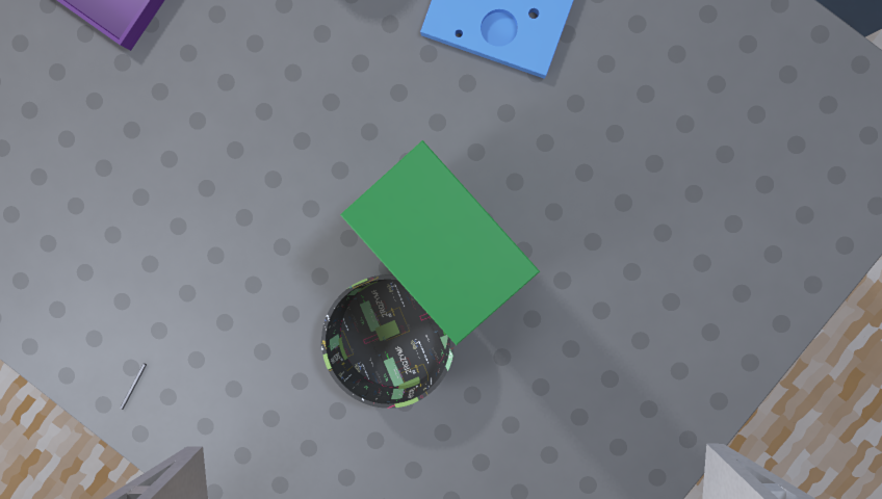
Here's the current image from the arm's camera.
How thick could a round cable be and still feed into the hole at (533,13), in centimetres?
About 1 cm

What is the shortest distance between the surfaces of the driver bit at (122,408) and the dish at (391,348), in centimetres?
About 19 cm

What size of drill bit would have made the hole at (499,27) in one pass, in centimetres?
About 3 cm

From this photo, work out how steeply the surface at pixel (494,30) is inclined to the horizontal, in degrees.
About 0 deg

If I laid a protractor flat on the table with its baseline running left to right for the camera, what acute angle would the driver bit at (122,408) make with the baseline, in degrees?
About 61 deg

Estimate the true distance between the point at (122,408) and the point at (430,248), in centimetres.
About 40 cm

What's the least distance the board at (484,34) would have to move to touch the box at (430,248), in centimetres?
About 12 cm

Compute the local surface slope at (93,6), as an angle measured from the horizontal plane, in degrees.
About 0 deg

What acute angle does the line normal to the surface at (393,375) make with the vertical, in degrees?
About 0 deg

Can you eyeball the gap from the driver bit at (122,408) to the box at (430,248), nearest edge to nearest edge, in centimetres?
About 27 cm

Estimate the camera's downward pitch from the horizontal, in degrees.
About 87 deg

